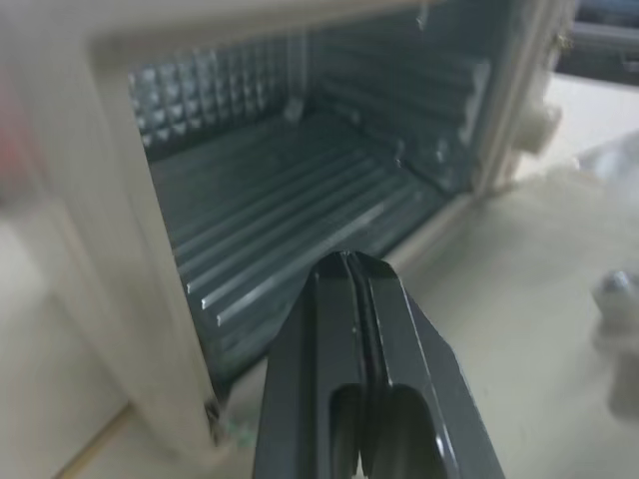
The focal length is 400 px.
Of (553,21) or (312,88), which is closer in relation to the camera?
(553,21)

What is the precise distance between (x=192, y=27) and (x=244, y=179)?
0.233 meters

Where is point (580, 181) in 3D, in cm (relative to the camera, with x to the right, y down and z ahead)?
(23.6, -5.4, 35.1)

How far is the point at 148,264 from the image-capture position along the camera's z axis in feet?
0.286

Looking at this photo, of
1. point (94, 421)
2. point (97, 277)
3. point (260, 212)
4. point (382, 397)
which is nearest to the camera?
point (382, 397)

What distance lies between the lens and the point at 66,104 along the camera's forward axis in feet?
0.210

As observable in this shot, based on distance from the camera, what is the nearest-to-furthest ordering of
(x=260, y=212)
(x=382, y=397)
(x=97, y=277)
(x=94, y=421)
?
(x=382, y=397) → (x=97, y=277) → (x=94, y=421) → (x=260, y=212)

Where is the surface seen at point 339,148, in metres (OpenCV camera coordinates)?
(0.018, -0.080, 0.340)

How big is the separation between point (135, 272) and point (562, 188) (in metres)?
0.367

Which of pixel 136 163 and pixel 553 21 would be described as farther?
pixel 553 21

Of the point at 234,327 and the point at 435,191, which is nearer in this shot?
the point at 234,327

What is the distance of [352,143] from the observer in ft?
1.136

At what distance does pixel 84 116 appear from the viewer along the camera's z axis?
0.216 feet

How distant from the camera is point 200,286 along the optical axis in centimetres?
22.3

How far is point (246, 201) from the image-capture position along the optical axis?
283mm

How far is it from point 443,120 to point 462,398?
26.8cm

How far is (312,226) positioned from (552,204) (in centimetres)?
21.2

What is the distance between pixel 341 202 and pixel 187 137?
0.142m

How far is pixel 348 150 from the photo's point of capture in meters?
0.338

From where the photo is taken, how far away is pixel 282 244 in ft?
0.827

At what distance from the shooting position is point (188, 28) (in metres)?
0.070

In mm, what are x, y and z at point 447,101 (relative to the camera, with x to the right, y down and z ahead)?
(93, -101, 283)

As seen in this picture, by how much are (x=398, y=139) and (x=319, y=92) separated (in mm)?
97
